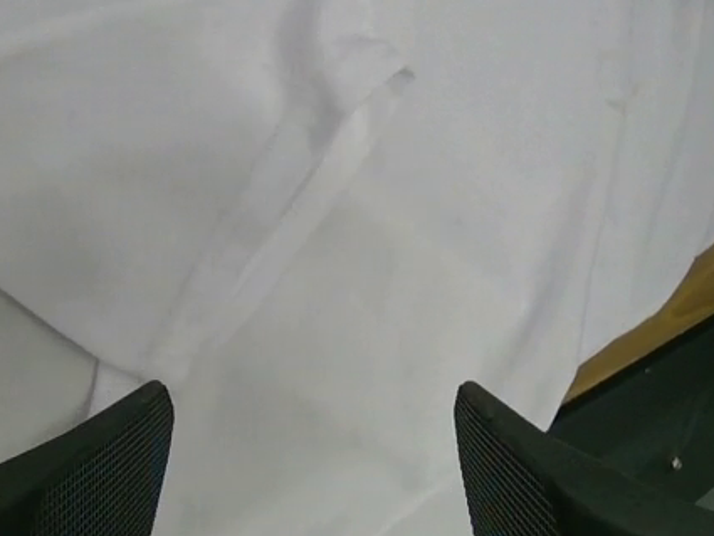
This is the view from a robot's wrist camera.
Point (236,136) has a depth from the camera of 25 cm.
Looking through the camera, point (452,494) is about 33 cm away.
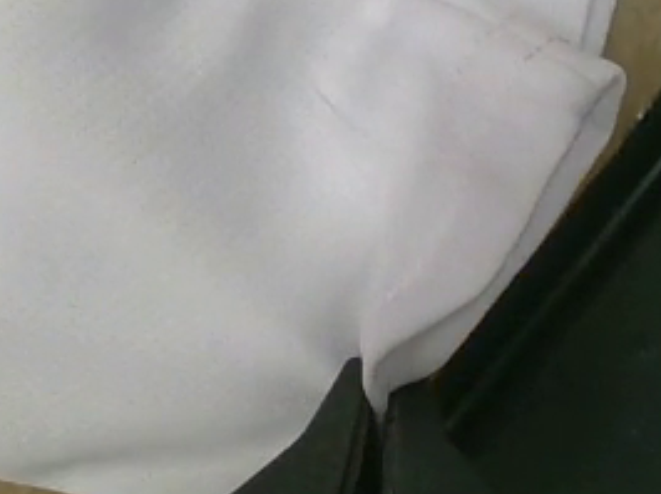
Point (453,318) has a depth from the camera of 14 cm.
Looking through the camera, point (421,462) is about 10 cm away.
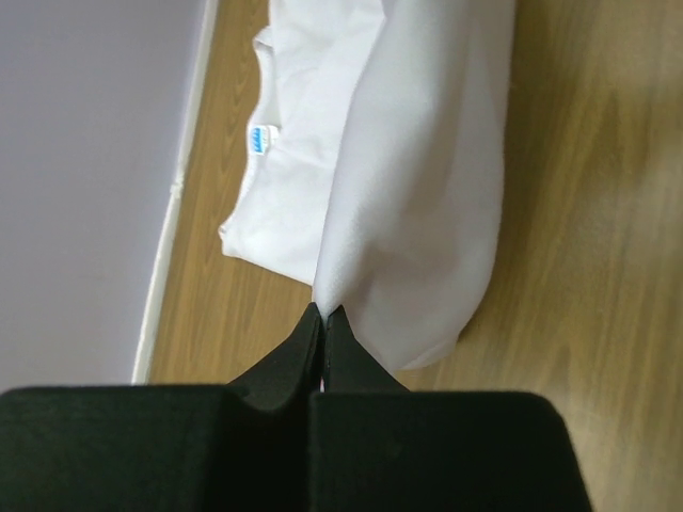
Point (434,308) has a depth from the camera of 19 cm.
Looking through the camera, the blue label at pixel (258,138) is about 36 cm away.
